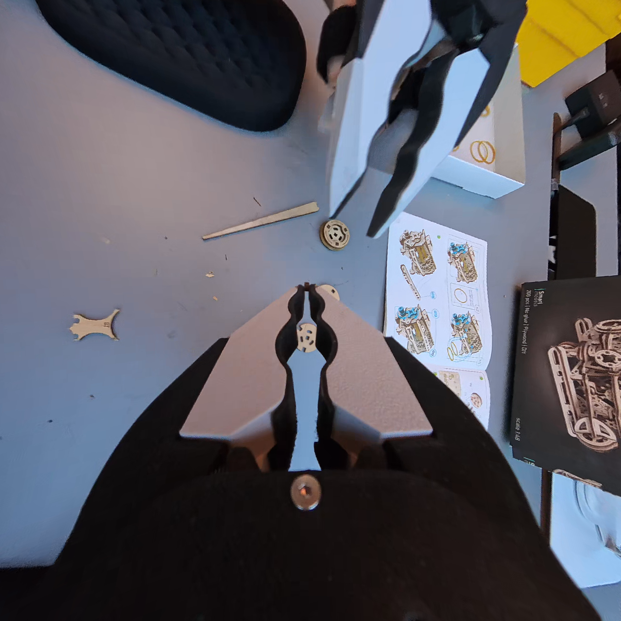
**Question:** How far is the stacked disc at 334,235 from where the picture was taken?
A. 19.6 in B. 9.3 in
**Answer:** B

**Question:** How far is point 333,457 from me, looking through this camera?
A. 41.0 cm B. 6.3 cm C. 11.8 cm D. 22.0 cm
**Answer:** D

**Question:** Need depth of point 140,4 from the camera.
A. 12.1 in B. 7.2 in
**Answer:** B

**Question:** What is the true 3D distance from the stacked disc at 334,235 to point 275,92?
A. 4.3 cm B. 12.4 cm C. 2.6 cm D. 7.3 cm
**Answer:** B

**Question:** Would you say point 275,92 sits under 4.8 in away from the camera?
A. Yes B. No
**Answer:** B

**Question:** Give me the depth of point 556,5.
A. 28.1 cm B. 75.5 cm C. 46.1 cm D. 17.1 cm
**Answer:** A

